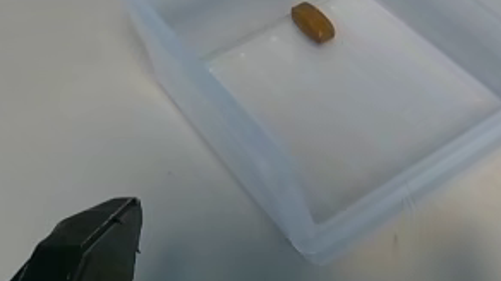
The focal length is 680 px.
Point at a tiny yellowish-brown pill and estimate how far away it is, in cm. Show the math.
Pixel: (311, 23)
Endpoints: (295, 6), (331, 41)
Apparent size = sqrt((331 - 295)**2 + (41 - 6)**2) = 50 px
True size ~ 1.7 cm
Distance = focal length * true size / apparent size = 680 * 1.7 / 50 = 23.1 cm
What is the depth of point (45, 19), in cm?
25.5
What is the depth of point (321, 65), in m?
0.23
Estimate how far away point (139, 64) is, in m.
0.23
